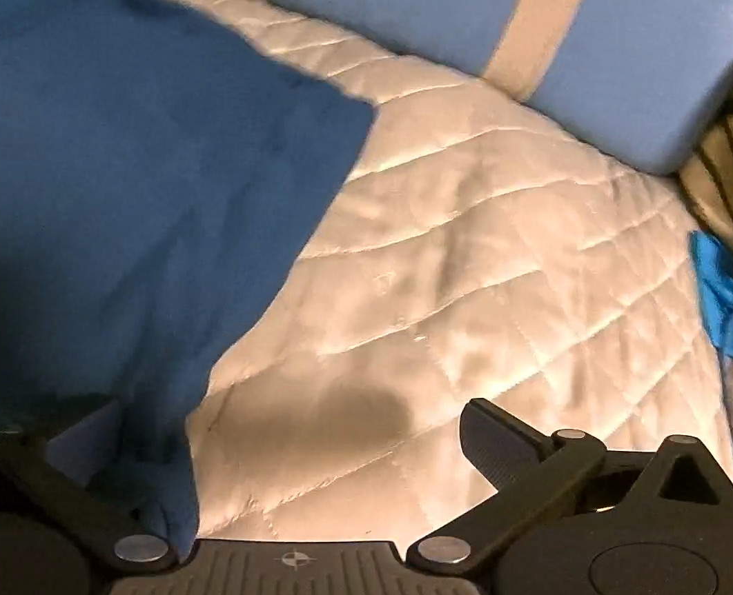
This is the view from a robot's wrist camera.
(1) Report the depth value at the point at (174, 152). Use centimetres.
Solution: I'd say 20.9 centimetres.
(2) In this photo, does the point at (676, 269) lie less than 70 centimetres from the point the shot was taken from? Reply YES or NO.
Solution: YES
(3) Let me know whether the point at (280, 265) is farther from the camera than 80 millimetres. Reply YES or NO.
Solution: YES
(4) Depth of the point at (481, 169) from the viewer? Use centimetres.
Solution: Looks like 28.1 centimetres.
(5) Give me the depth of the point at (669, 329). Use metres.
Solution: Estimated at 0.282 metres.
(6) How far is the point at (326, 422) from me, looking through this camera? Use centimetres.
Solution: Roughly 16.4 centimetres from the viewpoint.
